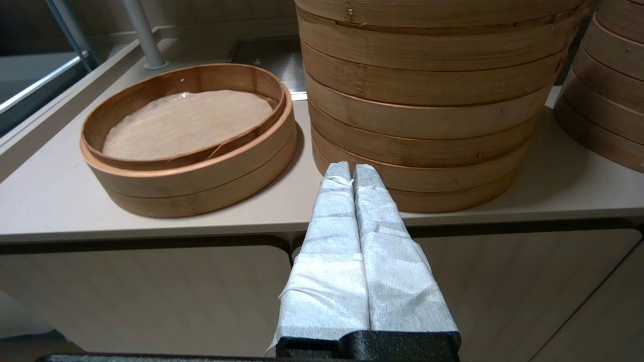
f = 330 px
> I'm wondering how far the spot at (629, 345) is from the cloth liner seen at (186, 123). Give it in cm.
80.8
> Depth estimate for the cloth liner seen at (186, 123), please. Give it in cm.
47.5
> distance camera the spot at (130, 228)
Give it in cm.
37.8
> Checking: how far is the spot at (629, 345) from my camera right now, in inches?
21.7
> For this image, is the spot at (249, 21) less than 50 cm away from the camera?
No.
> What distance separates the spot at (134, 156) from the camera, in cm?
42.0
